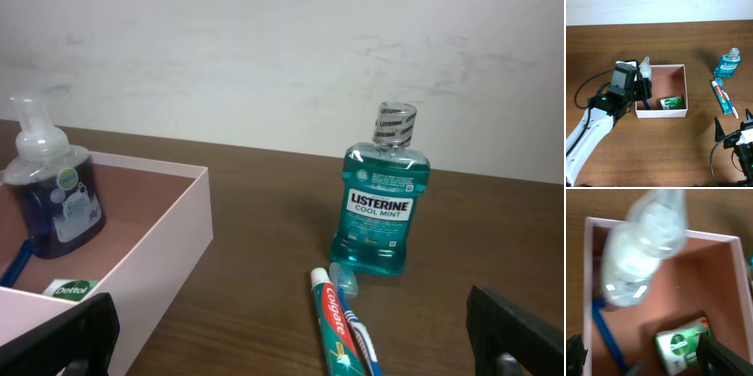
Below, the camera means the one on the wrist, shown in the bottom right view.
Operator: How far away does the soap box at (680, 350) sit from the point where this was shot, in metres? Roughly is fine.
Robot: About 0.23 m.
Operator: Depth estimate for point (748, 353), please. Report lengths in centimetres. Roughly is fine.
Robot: Maybe 22 cm.
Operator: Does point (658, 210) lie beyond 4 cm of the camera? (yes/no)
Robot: yes
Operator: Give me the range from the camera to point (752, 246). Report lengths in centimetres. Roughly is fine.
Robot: 40 cm.
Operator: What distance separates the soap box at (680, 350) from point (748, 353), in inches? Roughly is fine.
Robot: Just about 3 in.
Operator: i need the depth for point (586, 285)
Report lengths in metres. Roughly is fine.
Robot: Looks like 0.14 m.
